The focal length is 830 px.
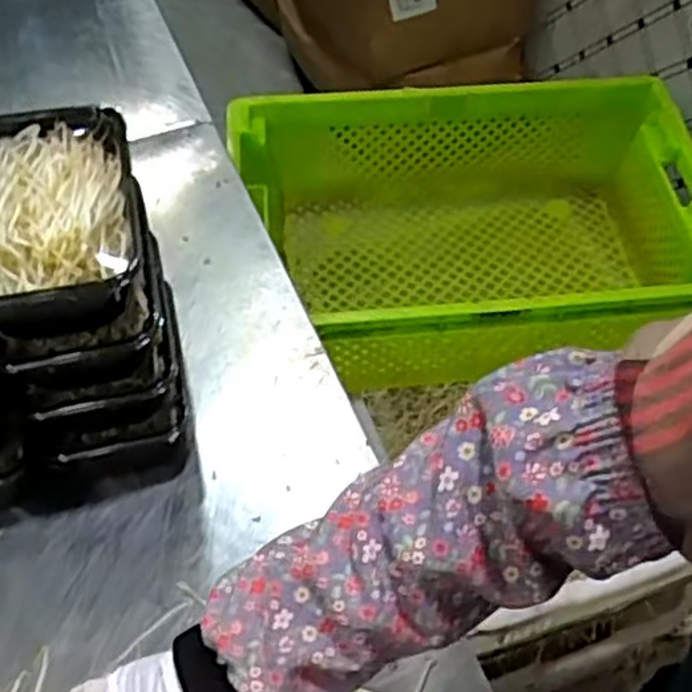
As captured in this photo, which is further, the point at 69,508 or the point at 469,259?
the point at 469,259

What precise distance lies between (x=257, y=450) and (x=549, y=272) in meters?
0.614

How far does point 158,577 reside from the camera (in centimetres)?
65.5

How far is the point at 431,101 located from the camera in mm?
1150

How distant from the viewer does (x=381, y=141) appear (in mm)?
1209

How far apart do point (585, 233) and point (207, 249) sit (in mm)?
625

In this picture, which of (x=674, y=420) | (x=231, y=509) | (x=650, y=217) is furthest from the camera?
(x=650, y=217)

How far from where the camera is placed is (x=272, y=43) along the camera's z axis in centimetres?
247.4

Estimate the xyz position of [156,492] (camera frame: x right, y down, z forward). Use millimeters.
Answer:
(-160, 123, 701)

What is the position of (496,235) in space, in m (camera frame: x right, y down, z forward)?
(0.225, -0.165, 1.230)

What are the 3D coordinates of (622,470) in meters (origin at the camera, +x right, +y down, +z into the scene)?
(0.115, 0.052, 0.338)

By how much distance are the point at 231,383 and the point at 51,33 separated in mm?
645

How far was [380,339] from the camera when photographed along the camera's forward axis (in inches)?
37.13

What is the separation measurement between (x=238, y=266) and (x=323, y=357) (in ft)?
0.474

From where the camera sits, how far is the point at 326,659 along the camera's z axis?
1.431ft

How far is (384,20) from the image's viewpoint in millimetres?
1896

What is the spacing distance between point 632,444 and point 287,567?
0.199m

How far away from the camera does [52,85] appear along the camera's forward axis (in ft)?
3.496

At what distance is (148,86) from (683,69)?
113.2 centimetres

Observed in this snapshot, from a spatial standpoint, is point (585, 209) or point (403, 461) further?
point (585, 209)

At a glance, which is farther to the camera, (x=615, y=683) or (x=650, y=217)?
(x=615, y=683)

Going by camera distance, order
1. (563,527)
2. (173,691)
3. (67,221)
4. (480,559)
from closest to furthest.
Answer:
(563,527) → (480,559) → (173,691) → (67,221)

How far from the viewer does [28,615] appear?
2.137ft
